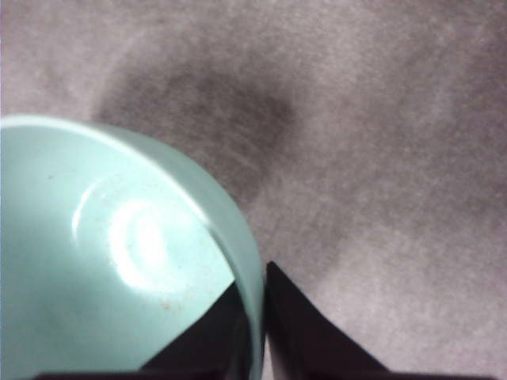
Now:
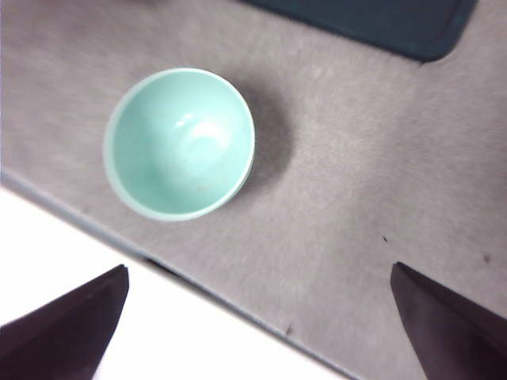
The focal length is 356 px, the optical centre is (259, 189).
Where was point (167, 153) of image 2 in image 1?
[98, 229]
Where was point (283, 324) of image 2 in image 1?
out of view
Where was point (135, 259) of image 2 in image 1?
out of view
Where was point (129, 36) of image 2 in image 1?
out of view
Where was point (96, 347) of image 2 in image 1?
on the gripper
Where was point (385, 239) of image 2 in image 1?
out of view
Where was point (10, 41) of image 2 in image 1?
out of view
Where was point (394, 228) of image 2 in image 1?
out of view
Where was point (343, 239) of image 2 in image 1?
out of view
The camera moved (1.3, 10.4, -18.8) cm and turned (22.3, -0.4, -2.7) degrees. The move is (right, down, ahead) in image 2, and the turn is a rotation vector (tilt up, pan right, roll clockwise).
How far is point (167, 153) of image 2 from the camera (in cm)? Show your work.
Match in image 1: (98, 229)
Lens distortion: small
With the camera's turn undone = (98, 229) rotated by (-22.3, 0.4, 2.7) degrees = (75, 374)
Parallax in y = 374 - 153 = 221 px
Pixels from centre = 374 - 189 = 185 px
Depth = (focal length · move down - pixels from centre · move ahead) / parallax = (356 · 10.4 - 185 · (-18.8)) / 221 = (3702.4 - (-3478)) / 221 = 7180.4 / 221 = 32.5 cm
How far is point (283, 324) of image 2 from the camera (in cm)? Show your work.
Match in image 1: out of view, so can't triangulate
Estimated depth ≈ 29.1 cm
